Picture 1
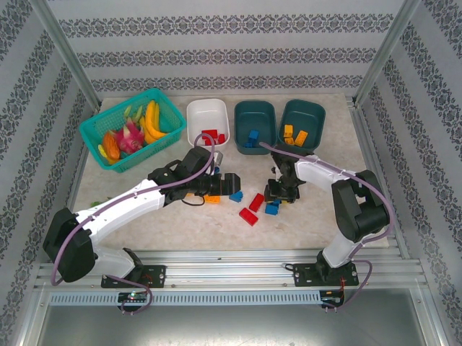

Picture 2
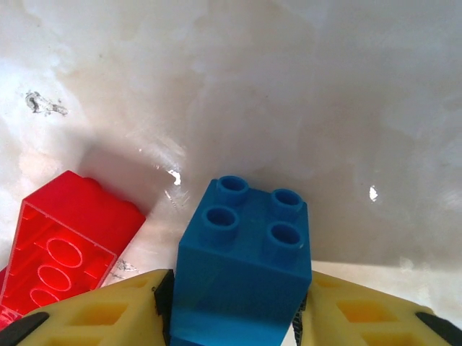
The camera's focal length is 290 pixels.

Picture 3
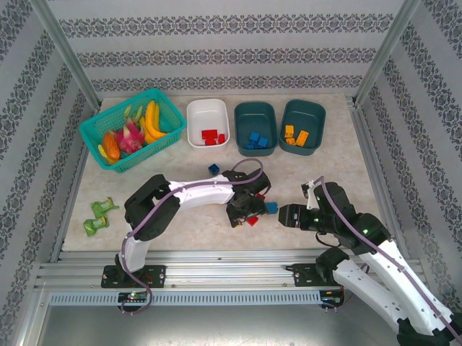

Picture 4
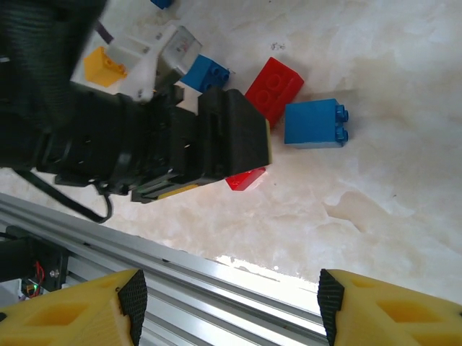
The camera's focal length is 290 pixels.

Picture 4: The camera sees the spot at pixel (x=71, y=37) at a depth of 98 millimetres.
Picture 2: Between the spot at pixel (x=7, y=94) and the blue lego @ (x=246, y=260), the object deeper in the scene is the spot at pixel (x=7, y=94).
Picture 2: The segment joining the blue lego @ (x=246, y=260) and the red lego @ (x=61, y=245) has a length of 66 millimetres.
